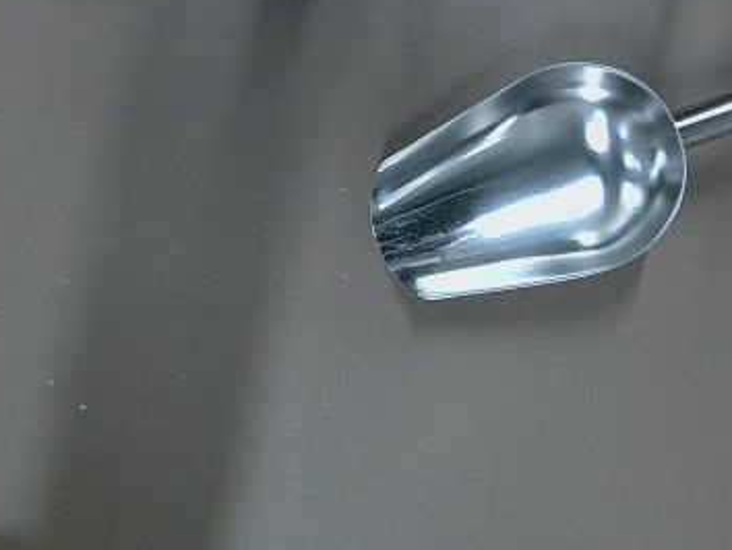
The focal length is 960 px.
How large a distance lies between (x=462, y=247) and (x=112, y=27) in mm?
206

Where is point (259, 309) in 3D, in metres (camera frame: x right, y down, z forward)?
(-0.052, 0.017, 0.472)

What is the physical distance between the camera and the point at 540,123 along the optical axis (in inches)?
17.67

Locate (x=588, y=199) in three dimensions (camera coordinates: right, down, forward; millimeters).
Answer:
(105, -36, 451)

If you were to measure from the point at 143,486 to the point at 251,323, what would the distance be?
3.71 inches

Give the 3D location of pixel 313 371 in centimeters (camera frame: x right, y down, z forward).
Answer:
(-2.6, 4.7, 47.1)

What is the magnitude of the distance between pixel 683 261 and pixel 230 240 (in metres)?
0.22

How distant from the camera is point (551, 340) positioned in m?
0.47

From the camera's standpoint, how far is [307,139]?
1.556 feet

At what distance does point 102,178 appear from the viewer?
0.47 m

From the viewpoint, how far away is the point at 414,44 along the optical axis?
476 millimetres

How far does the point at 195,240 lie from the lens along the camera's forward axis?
47.3 cm

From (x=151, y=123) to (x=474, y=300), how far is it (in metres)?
0.18

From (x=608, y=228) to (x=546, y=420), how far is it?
9.9cm

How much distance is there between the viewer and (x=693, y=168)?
47.3 centimetres

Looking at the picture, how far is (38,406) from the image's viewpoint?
471mm

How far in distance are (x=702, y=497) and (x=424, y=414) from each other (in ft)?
0.46

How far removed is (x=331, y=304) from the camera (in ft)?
1.55
